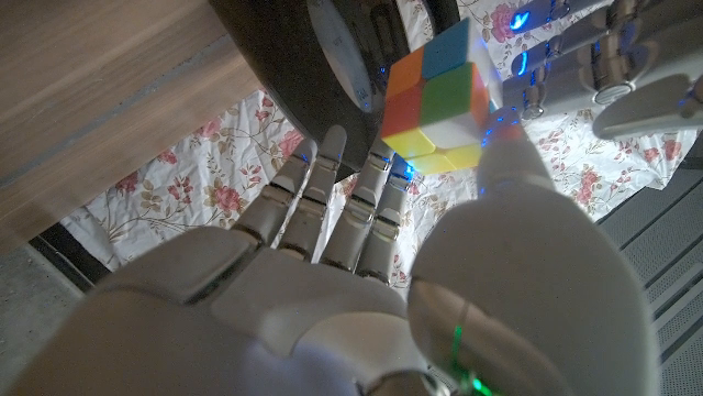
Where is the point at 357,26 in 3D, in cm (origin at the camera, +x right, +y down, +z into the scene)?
(0.1, -13.1, 19.4)

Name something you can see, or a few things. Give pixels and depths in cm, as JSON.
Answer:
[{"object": "cube", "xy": [438, 99], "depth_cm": 11.5}]

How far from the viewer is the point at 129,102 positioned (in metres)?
0.284

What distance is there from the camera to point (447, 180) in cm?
66.0

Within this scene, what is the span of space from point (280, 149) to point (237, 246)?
533 millimetres

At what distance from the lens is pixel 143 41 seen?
216 mm

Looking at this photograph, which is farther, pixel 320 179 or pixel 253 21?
pixel 253 21

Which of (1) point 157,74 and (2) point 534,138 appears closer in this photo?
(1) point 157,74

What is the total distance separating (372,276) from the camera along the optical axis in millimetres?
121

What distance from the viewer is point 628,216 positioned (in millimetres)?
1171

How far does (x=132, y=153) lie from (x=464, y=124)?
53.4cm

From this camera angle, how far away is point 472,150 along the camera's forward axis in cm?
12.2

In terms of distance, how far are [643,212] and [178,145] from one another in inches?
74.18

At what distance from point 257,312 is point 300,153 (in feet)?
0.374

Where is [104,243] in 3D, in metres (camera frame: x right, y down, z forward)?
(-0.547, 0.075, 0.535)

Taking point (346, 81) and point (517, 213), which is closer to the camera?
point (517, 213)

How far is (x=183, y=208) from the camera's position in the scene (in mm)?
555

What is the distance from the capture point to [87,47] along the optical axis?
7.42 inches
